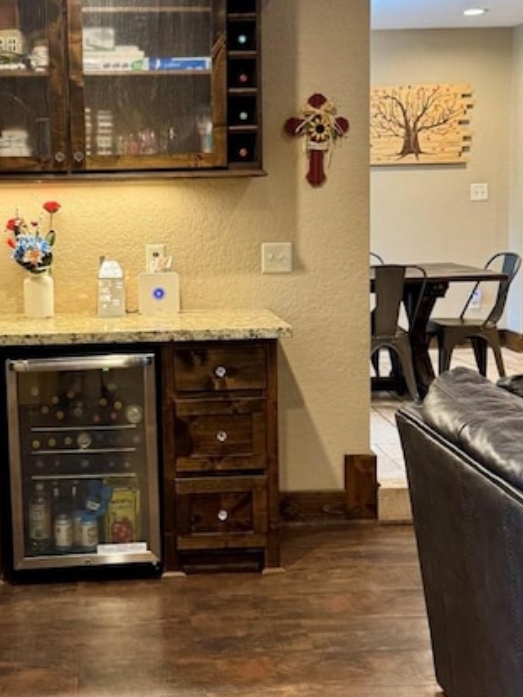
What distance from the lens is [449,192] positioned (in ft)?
23.5

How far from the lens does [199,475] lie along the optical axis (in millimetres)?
3212

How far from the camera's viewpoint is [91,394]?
124 inches

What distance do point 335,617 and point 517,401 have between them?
111cm

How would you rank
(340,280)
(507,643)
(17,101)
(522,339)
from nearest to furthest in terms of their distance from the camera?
(507,643) → (17,101) → (340,280) → (522,339)

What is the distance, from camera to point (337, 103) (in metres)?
3.56

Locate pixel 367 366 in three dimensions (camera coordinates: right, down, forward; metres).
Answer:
(0.42, 0.07, 3.73)

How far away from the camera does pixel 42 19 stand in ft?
10.1

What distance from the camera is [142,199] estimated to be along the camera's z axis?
3506 mm

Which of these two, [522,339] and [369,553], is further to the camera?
[522,339]

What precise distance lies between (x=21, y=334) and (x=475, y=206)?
5010 millimetres

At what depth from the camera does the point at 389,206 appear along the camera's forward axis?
281 inches

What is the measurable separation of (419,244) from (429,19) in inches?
67.4

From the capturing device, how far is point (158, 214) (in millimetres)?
3524

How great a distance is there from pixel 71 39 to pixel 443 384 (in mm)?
1807

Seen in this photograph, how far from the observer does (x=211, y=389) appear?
317 centimetres

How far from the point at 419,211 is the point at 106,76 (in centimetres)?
440

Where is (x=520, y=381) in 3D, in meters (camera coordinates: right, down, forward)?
(0.68, 0.08, 2.47)

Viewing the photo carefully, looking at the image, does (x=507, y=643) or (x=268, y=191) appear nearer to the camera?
(x=507, y=643)

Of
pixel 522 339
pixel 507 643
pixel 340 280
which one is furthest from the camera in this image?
pixel 522 339

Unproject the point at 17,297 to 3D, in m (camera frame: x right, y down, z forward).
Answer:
(-0.98, -0.21, 3.47)

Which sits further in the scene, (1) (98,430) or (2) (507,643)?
(1) (98,430)

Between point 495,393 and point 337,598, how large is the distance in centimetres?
115
